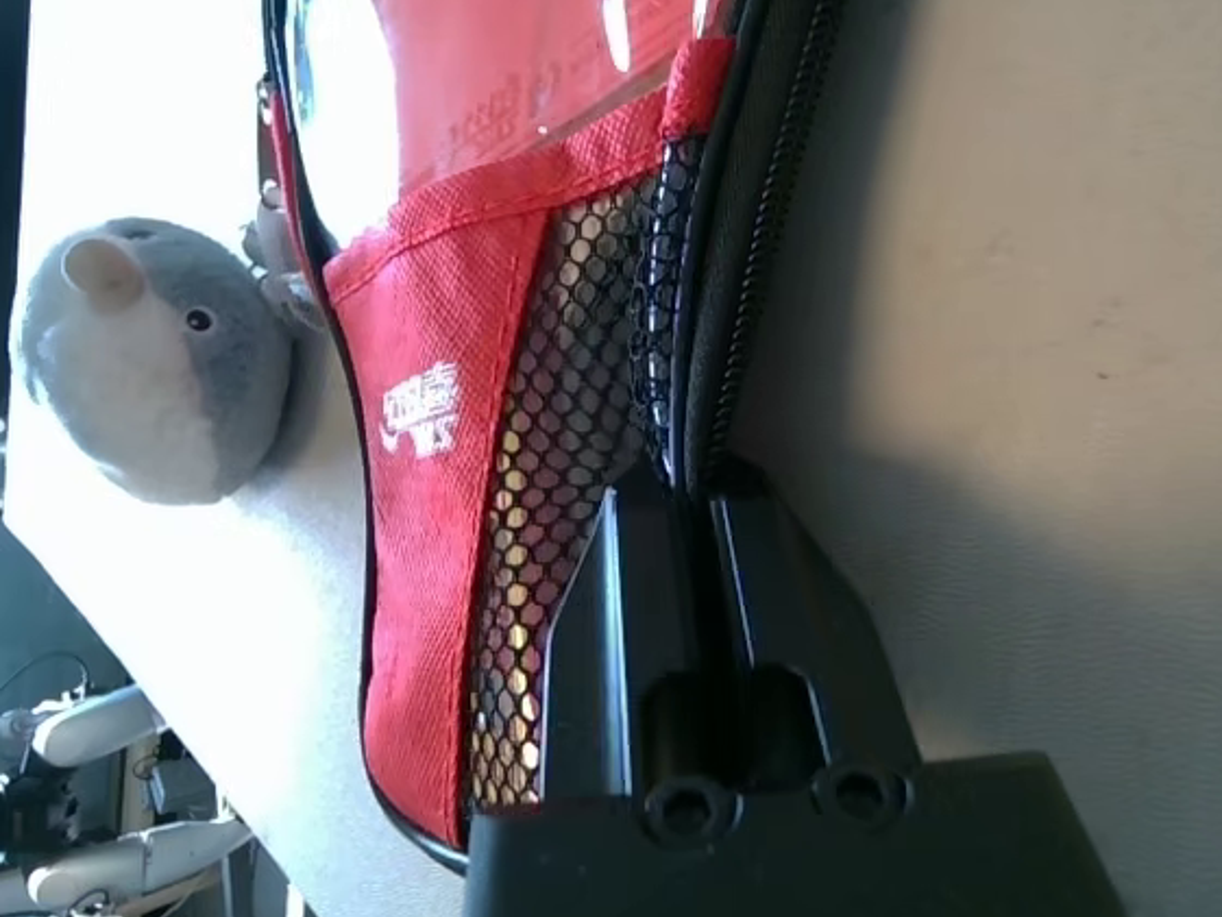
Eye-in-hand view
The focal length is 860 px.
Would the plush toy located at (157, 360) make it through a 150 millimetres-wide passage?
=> Yes.
